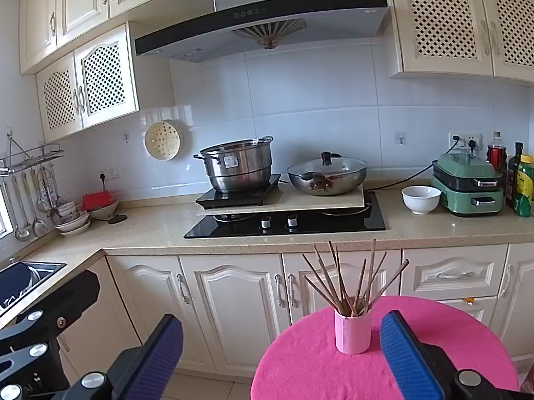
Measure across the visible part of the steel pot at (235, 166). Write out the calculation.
Actual size: about 26.3 cm
Opposite edges: (206, 170), (271, 161)
Size in pixels = sqrt((271 - 206)^2 + (170 - 161)^2) = 66 px
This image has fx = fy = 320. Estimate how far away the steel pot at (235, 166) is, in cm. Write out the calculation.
Distance = focal length * actual size / size in pixels = 320 * 26.3 / 66 = 127.5 cm
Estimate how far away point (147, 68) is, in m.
1.239
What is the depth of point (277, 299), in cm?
114.4
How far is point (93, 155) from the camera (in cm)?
170.9
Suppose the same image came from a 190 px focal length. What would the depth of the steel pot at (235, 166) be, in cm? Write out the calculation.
Distance = focal length * actual size / size in pixels = 190 * 26.3 / 66 = 75.7 cm
